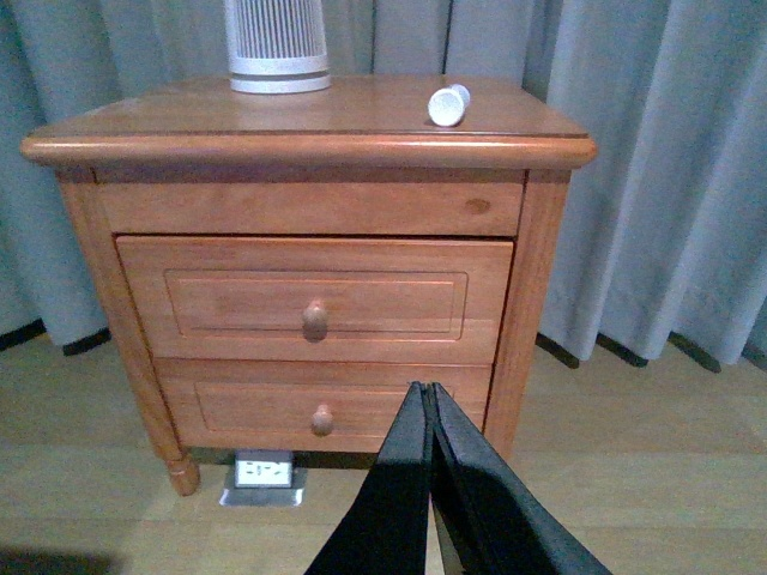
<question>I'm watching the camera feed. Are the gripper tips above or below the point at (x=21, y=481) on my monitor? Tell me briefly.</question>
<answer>In the picture, the gripper tips are above the point at (x=21, y=481).</answer>
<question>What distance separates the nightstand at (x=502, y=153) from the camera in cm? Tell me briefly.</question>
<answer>Maybe 39.5cm.</answer>
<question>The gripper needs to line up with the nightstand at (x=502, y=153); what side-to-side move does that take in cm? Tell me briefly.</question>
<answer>Best guess: 8.9cm to the right.</answer>
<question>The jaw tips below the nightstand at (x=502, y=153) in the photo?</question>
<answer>Yes.</answer>
